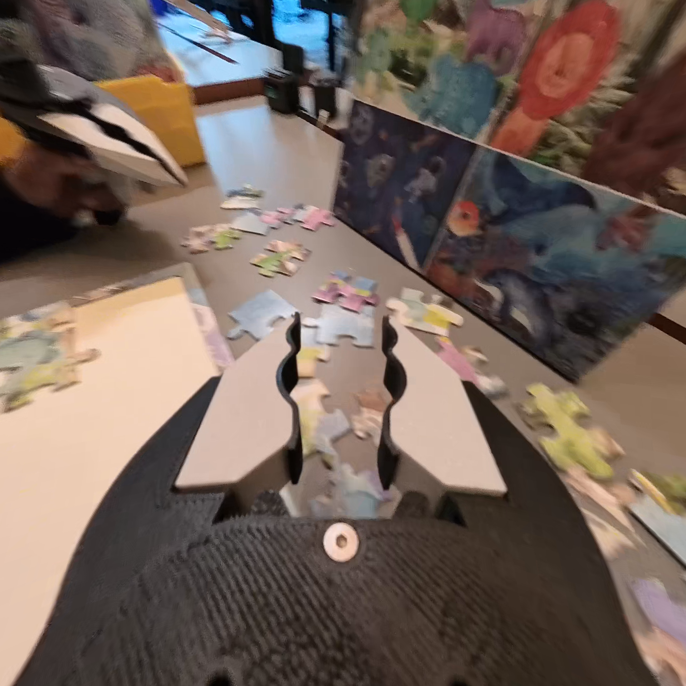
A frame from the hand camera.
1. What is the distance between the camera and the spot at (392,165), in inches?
about 11 inches
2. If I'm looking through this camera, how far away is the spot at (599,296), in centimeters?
about 19 centimeters
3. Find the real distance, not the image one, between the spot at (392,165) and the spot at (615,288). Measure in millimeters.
about 204 millimeters
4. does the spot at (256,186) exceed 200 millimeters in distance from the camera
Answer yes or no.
yes
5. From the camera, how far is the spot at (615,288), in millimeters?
about 180 millimeters
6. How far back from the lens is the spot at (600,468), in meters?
about 0.18 meters
